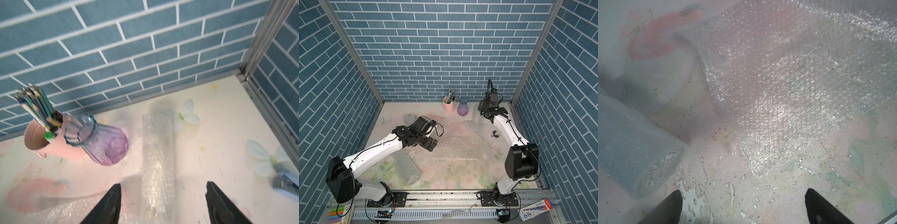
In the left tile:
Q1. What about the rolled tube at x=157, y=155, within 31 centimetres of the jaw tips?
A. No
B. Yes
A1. B.

